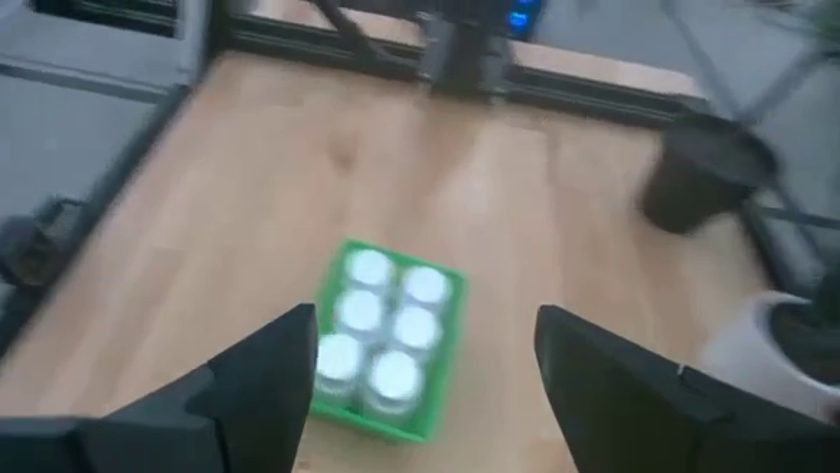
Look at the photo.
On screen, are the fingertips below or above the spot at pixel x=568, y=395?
above
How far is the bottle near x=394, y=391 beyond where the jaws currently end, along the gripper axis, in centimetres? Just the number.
17.2
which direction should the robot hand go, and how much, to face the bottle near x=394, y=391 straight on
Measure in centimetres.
left: 0.0, down: 14.2
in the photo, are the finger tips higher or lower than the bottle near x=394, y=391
higher
